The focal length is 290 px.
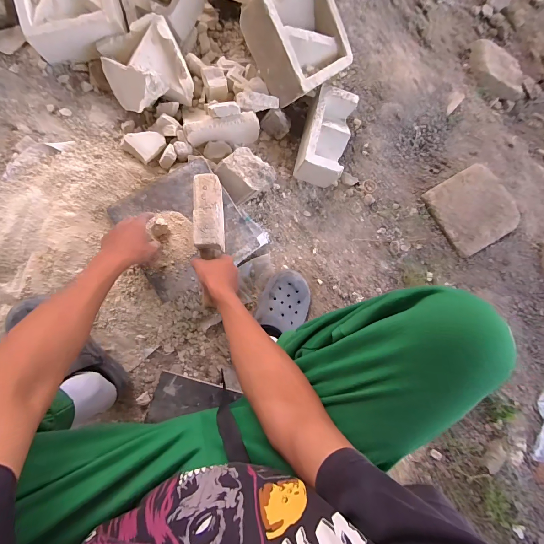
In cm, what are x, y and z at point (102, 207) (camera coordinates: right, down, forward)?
(-36.8, -14.0, 62.1)

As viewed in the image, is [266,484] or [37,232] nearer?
[266,484]

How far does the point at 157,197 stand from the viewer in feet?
2.09

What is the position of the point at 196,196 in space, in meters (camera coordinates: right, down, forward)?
(-0.144, -0.141, 0.547)

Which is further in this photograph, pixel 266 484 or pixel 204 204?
pixel 204 204

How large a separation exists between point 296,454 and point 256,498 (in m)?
0.06

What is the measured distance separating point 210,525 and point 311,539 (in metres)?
0.10

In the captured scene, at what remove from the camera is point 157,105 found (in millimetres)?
710

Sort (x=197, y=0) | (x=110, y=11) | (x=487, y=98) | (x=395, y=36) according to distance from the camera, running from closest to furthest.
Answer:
1. (x=110, y=11)
2. (x=197, y=0)
3. (x=395, y=36)
4. (x=487, y=98)

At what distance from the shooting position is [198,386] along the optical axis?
1.847 feet

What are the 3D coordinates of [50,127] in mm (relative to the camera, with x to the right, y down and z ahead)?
(-513, -333, 662)

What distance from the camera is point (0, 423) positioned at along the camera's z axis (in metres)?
0.23

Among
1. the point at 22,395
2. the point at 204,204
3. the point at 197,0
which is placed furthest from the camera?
the point at 197,0

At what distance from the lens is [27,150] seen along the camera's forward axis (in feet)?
2.06

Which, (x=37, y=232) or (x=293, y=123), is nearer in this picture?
(x=37, y=232)

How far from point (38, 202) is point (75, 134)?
19.4cm

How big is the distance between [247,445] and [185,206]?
49.5 cm

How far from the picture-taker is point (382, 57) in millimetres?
828

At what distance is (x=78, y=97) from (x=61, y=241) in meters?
0.38

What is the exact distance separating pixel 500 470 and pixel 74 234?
3.763ft

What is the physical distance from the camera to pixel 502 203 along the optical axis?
0.79m

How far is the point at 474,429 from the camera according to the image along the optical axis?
754 mm

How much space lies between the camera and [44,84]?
674 millimetres
